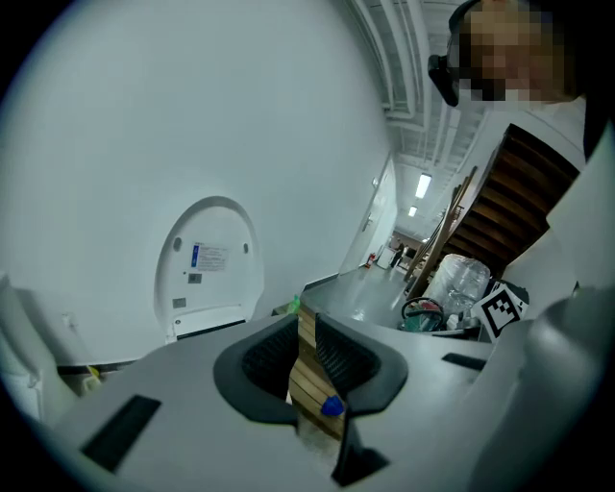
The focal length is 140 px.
> Depth check: is the spot at pixel (243,318) in front of the spot at pixel (376,157) from the camera's point of view?
Yes.
> depth of the spot at pixel (292,265) relative to the spot at pixel (261,206), how much more
Give it in mm. Roughly is fine.
The spot at pixel (292,265) sits deeper in the scene than the spot at pixel (261,206), by 454mm.
> 9000mm: is the spot at pixel (369,259) farther than that from the camera?
No.
> i need the depth for the spot at pixel (341,182)
Give it in mm. Roughly is fine.
The distance between the lens and the spot at pixel (341,182) is 1166mm.
> How far away does the spot at pixel (169,267) sit from the point where this was shot? Give it in mm. Roughly is fine.
Looking through the camera, the spot at pixel (169,267) is about 386mm away.
> Could you tell me how far apart the spot at pixel (376,157) and the spot at pixel (243,318) really are? Give it in mm. Roughly is fine.
The distance of the spot at pixel (376,157) from the spot at pixel (243,318) is about 2016mm.
> How far would I have to move to get from the spot at pixel (169,267) to the spot at pixel (369,259) in a straight line? Give it in mm. Roughly is fine.
The vector from the spot at pixel (169,267) to the spot at pixel (369,259) has a length of 3975mm.
